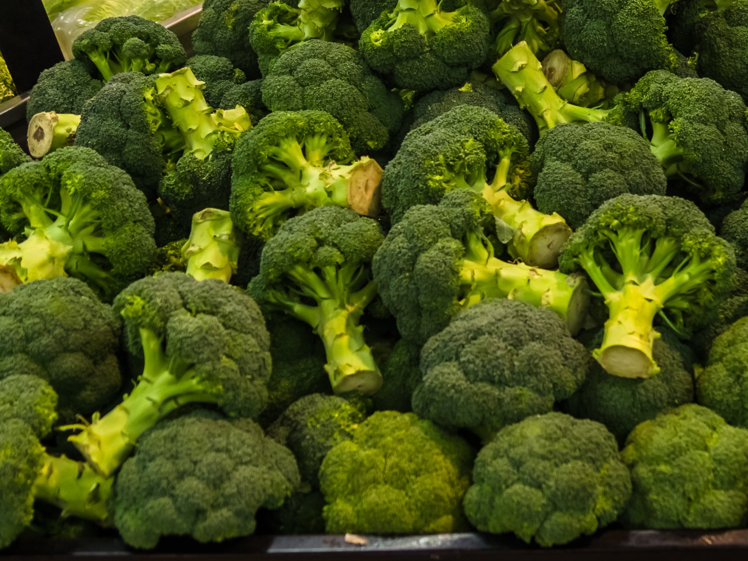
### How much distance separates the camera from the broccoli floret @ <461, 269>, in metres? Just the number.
0.934

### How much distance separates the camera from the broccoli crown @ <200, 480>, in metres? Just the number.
0.832

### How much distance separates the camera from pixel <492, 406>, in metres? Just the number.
0.869

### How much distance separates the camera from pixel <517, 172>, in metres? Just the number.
1.056

